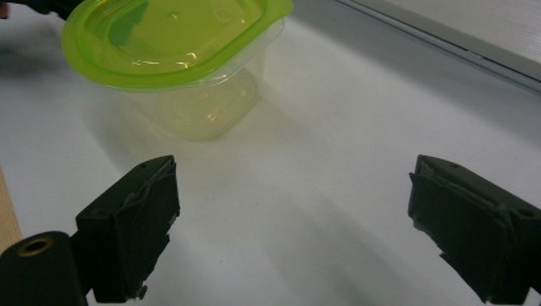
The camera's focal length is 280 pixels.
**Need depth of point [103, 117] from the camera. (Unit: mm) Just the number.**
191

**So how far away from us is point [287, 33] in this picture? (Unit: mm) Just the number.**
217

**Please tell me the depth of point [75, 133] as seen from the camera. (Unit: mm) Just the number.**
186

